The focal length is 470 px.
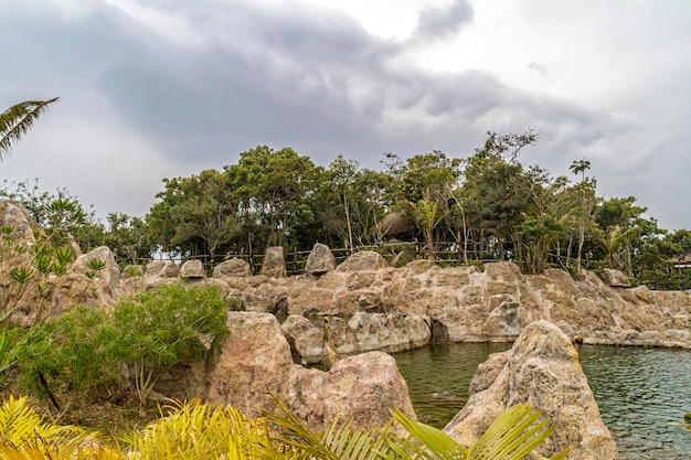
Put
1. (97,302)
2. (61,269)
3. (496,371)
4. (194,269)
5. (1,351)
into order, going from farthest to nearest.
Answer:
(194,269) > (97,302) > (496,371) > (61,269) > (1,351)

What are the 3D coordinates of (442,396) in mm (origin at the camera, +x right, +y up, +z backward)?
(2192, -3783, -10719)

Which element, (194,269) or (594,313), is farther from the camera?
(194,269)

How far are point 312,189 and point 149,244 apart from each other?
1496 centimetres

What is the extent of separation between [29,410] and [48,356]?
12.0 ft

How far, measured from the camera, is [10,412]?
2.93 meters

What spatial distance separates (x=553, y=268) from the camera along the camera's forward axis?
2548 centimetres

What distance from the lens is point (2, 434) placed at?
2.60 meters

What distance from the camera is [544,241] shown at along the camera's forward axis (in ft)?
81.1

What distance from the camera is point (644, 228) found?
3422 centimetres

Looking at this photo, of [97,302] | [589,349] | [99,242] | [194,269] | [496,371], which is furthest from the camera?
[99,242]

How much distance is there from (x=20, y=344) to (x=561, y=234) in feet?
81.3

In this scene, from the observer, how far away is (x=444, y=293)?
22.0 metres

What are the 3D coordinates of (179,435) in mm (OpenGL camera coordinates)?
(-799, -988, -2271)

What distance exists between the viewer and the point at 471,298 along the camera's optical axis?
70.0 ft

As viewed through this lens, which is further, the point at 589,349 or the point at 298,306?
the point at 298,306

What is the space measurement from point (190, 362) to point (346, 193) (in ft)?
72.3

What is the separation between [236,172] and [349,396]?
27.0 metres

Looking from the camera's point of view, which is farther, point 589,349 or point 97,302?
point 589,349

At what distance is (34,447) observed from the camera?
137cm

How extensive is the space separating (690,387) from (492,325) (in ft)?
28.2

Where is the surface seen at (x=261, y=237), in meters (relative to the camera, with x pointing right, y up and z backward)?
(-5.97, -0.55, -33.38)

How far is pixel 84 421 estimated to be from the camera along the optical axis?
24.1 feet
